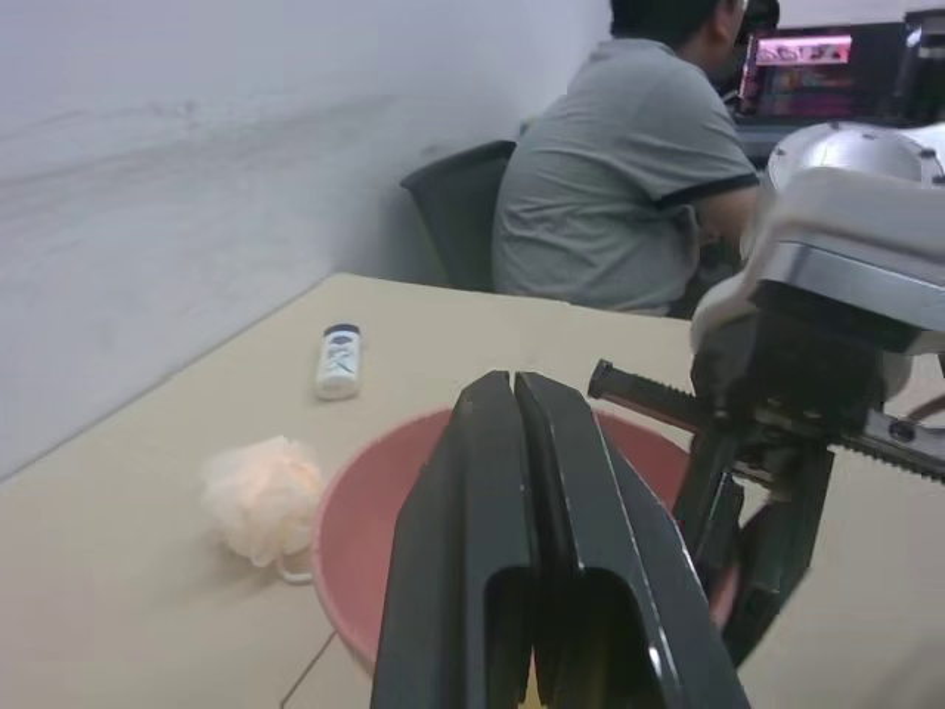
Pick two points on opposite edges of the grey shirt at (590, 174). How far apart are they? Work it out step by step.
True size ≈ 34.3 cm
Edge pixels: (527, 132), (698, 246)
Size in the image = √((698 − 527)² + (246 − 132)²) = 206 px
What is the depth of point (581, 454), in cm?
7.0
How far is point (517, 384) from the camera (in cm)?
8.9
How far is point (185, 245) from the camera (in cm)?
64.9
